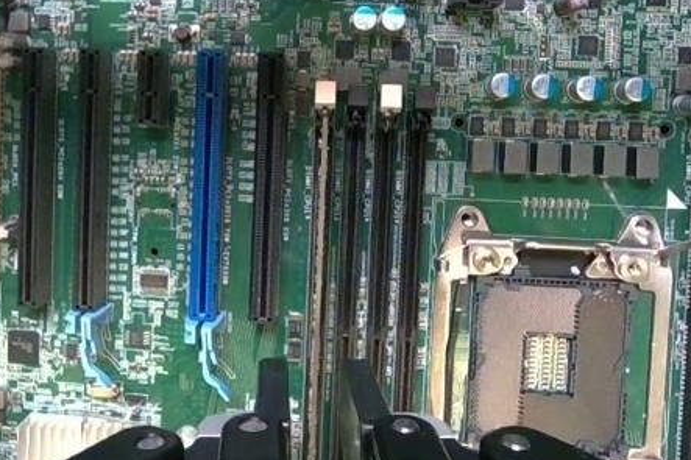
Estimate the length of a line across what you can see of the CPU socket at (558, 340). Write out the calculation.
Physical size ~ 7.7 cm
Endpoints: (432, 334), (669, 347)
Apparent size = sqrt((669 - 432)**2 + (347 - 334)**2) = 237 px
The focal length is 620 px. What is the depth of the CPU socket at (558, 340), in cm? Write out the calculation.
Distance from the camera = focal length * physical size / apparent size = 620 * 7.7 / 237 = 20.1 cm
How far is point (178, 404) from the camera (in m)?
0.216
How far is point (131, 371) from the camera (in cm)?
21.8
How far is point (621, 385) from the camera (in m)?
0.201
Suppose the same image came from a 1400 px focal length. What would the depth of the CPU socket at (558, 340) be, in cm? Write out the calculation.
Distance from the camera = focal length * physical size / apparent size = 1400 * 7.7 / 237 = 45.5 cm
